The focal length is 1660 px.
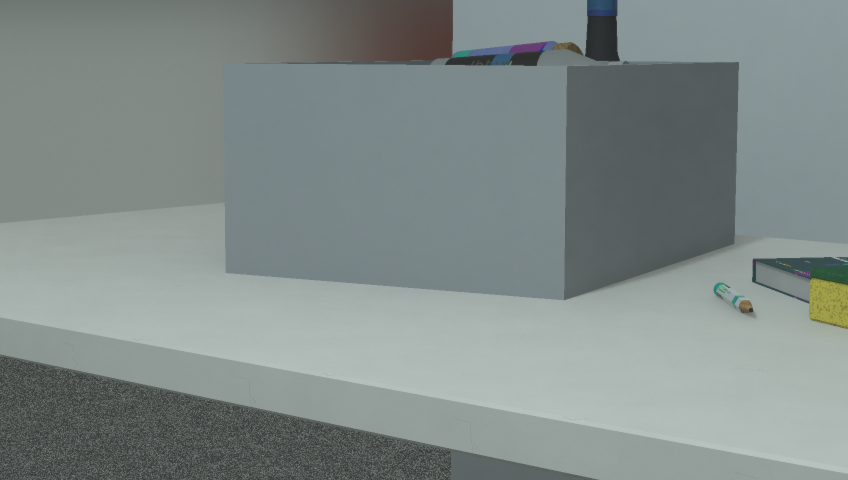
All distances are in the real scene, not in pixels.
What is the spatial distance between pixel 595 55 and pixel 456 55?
151 millimetres

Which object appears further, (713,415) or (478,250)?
(478,250)

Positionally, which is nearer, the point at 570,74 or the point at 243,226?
the point at 570,74

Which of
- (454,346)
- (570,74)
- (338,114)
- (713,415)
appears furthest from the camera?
(338,114)

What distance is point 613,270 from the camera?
4.258 ft

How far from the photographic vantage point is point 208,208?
74.55 inches

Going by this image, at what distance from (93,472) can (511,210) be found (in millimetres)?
2961

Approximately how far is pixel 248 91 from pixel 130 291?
19.2cm

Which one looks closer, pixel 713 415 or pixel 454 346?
pixel 713 415

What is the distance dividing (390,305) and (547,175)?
149 millimetres

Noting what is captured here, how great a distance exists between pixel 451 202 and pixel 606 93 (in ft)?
0.47

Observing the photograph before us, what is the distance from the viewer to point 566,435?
832 mm

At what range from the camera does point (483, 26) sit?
2.23 meters

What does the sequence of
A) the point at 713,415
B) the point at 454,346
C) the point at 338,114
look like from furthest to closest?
the point at 338,114, the point at 454,346, the point at 713,415

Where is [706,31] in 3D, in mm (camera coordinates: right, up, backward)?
(341, 252, -2010)

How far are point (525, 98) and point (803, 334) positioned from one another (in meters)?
0.28

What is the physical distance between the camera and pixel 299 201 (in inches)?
51.80

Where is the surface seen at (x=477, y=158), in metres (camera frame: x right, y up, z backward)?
(0.040, 0.061, -1.237)

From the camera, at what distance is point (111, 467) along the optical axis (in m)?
4.05

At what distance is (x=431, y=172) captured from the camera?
125.7 cm

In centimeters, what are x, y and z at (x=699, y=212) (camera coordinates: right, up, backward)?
(24.3, 2.4, -147.1)

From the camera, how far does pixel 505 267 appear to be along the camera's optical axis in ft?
4.05

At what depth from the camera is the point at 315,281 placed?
51.55 inches
